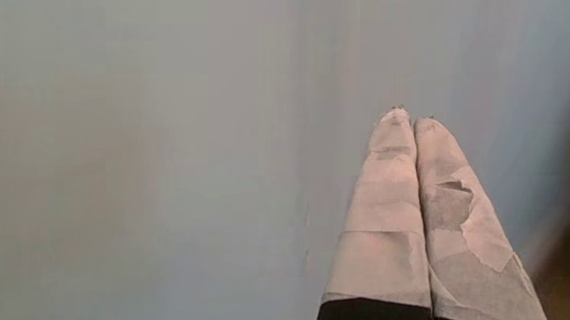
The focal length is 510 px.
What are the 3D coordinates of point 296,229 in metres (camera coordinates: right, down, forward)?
(0.016, 0.079, 0.591)

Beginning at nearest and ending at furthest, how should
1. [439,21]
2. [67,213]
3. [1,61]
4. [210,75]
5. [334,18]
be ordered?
1. [1,61]
2. [67,213]
3. [210,75]
4. [334,18]
5. [439,21]

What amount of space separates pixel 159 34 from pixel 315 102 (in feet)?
0.671

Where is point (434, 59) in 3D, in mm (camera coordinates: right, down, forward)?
(214, -145, 711)

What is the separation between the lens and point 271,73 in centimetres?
49.6

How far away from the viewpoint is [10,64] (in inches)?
13.15

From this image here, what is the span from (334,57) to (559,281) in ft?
5.862

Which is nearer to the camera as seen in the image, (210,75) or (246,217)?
(210,75)

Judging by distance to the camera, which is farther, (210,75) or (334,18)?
(334,18)

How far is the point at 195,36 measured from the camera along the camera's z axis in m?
0.422

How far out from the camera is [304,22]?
50.4 centimetres

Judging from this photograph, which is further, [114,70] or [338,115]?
[338,115]

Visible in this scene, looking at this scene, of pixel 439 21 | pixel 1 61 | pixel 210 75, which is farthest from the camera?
pixel 439 21

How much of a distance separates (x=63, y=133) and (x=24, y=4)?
0.087 metres

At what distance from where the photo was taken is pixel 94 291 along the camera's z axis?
40.4 cm

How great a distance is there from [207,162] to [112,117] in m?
0.102

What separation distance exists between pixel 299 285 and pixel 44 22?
1.263ft

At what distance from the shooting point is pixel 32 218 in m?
0.355

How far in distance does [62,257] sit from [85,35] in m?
0.153

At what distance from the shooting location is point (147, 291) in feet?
1.493

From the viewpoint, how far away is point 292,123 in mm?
542

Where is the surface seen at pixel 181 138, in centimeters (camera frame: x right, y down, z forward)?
(-8.4, -1.8, 44.9)

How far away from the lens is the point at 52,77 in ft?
1.175
